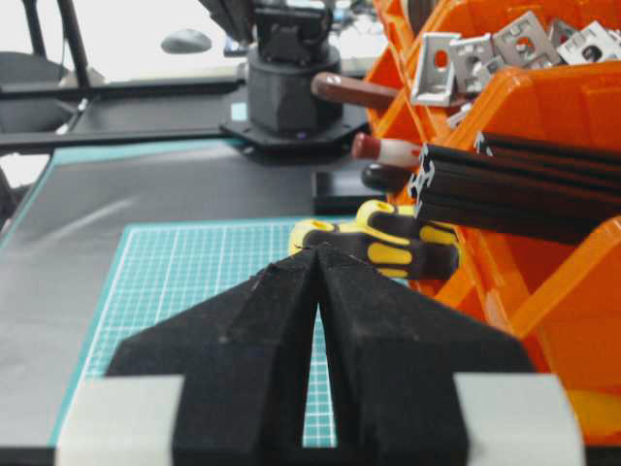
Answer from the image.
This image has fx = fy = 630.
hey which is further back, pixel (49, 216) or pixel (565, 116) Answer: Pixel (49, 216)
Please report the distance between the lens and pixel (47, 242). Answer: 649 mm
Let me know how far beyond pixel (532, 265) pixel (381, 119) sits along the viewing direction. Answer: 262 mm
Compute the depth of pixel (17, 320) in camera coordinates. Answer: 563 mm
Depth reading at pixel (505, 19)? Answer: 329 mm
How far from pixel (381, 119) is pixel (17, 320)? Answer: 364 mm
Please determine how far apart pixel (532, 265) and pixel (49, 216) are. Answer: 576 mm
